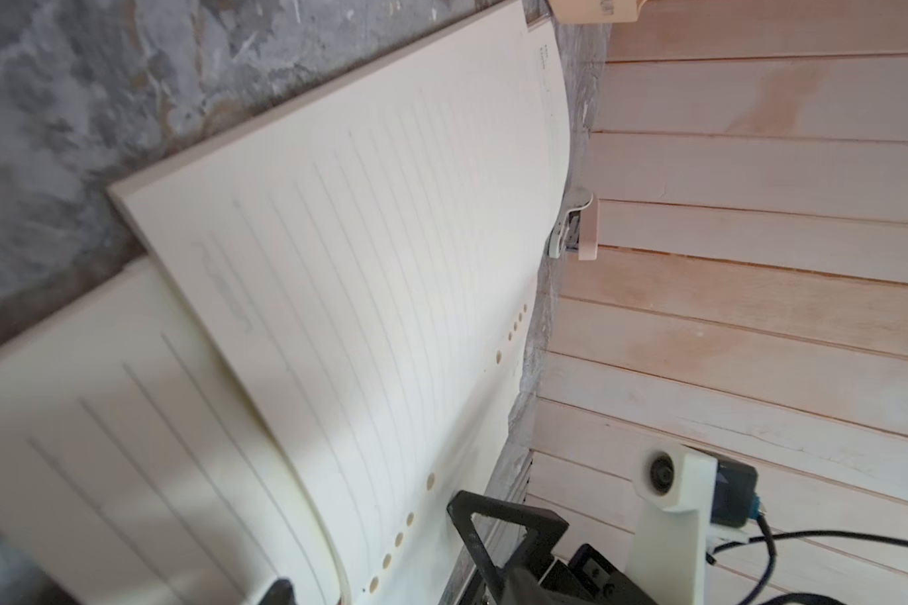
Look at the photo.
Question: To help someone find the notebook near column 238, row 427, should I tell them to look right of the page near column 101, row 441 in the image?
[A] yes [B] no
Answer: [A]

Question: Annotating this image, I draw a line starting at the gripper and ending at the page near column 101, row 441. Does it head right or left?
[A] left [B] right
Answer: [A]

